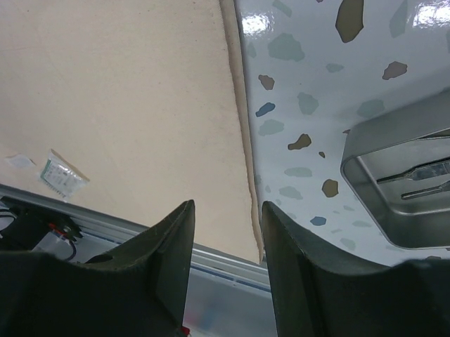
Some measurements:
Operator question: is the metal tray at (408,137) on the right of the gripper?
Yep
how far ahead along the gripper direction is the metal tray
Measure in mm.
Around 12 mm
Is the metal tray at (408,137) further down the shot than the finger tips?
Nope
